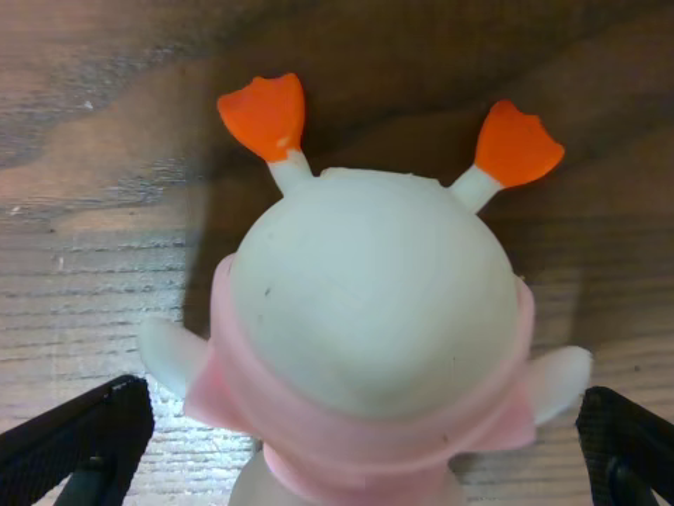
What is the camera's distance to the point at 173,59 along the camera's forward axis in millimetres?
92

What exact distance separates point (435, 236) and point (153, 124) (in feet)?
0.212

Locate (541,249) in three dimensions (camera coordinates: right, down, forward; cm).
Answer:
(4.4, -0.1, 9.6)

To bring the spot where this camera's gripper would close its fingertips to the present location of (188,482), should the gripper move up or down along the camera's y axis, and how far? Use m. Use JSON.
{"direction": "down", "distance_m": 0.028}

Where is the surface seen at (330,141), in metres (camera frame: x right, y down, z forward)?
(-0.001, -0.023, 0.094)

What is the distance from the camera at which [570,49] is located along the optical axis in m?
0.084

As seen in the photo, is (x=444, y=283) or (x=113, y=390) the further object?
(x=113, y=390)

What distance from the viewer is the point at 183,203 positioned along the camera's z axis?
101mm

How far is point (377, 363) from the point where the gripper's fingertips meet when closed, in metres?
0.034

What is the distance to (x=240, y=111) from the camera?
86 mm

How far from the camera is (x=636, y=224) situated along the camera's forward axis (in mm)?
93

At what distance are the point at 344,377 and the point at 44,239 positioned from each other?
8.2 centimetres

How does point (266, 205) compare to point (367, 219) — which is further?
point (266, 205)

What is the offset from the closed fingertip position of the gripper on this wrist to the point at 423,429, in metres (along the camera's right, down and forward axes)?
(0.009, -0.007, -0.025)

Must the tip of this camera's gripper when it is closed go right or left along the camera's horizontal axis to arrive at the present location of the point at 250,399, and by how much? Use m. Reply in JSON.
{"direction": "left", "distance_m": 0.019}

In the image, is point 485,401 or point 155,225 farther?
point 155,225

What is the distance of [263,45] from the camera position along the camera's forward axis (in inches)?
3.52

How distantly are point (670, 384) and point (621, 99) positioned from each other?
6.8 cm

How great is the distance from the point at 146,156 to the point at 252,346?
0.171 ft

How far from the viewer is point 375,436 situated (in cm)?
7.0

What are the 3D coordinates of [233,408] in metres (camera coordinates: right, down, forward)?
(-0.017, 0.026, 0.078)

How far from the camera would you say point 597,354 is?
103 mm

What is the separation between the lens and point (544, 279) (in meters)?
0.098

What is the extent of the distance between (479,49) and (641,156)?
0.039 meters

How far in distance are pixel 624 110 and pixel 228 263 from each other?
81mm
